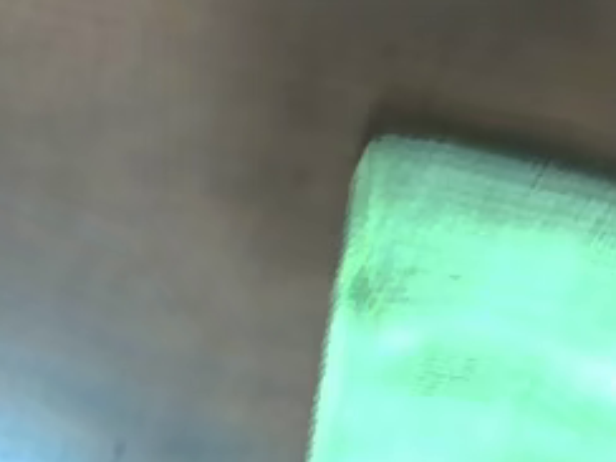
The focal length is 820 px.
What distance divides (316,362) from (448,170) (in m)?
0.066

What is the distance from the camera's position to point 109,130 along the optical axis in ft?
0.743

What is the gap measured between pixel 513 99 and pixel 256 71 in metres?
0.075

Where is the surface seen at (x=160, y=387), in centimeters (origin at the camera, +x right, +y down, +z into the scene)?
(-4.0, 4.2, 22.6)

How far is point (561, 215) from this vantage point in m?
0.238

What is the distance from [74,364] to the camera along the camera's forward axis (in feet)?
0.736

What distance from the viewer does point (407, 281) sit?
0.233m

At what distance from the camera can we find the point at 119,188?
226mm

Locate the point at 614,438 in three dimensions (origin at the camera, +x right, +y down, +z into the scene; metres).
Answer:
(0.087, 0.058, 0.238)

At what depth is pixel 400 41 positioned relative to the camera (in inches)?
9.24

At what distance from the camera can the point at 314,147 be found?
23.2 centimetres

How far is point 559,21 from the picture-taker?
0.239 meters

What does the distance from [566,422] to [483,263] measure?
50 mm

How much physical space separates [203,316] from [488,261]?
82 mm

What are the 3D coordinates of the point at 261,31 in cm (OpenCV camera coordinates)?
(-1.3, -5.7, 23.1)

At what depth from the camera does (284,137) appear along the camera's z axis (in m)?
0.231

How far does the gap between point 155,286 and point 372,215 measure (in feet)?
0.208

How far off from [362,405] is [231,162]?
0.076m
